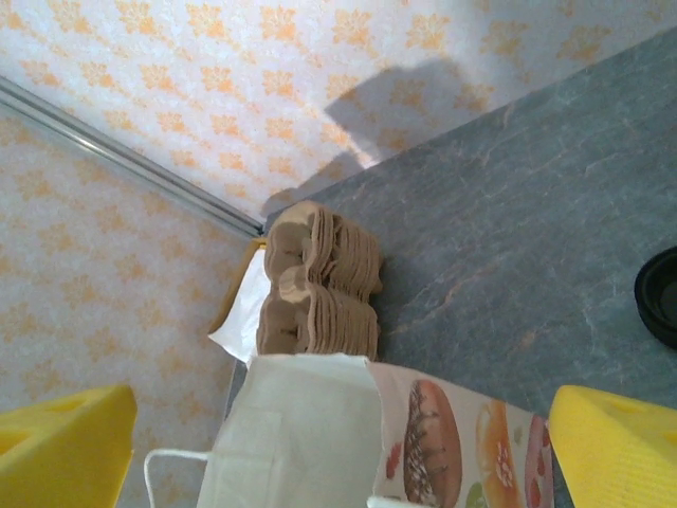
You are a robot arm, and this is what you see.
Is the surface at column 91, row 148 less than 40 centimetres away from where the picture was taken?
No.
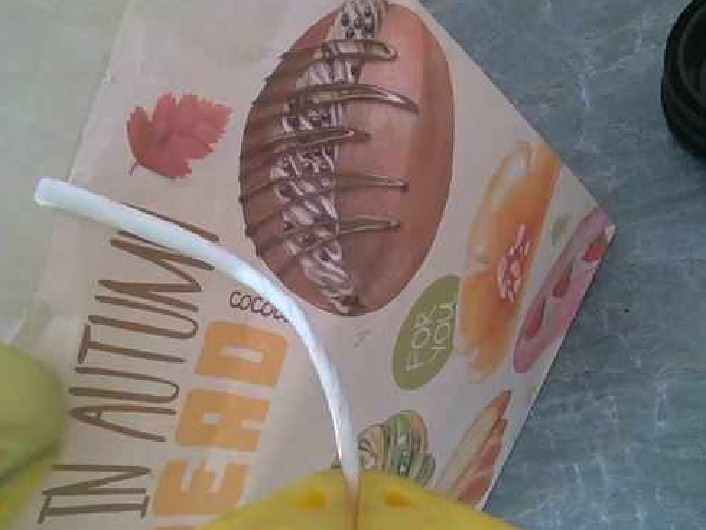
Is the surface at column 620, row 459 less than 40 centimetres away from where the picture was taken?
Yes.
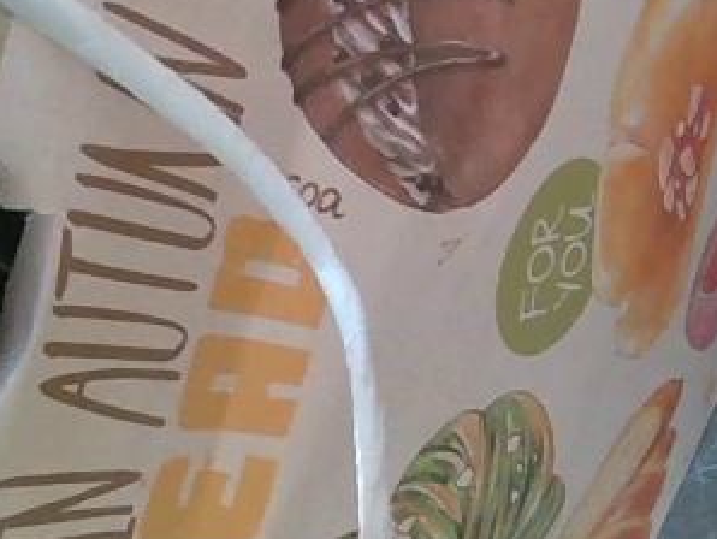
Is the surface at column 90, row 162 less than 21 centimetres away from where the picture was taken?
Yes.
